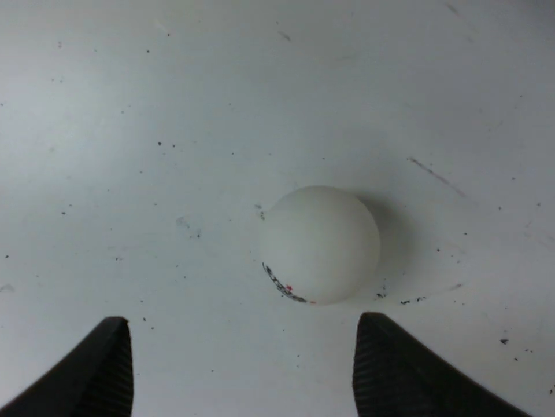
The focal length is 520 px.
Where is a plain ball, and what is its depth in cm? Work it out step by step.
Pixel: (319, 232)
Opposite edges: (261, 245), (379, 245)
Size in pixels = 379 - 261 = 118 px
Real size ~ 3.8 cm
Distance from the camera = focal length * real size / size in pixels = 520 * 3.8 / 118 = 16.7 cm
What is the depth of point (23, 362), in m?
0.222
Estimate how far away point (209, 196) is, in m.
0.206
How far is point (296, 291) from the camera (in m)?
0.168
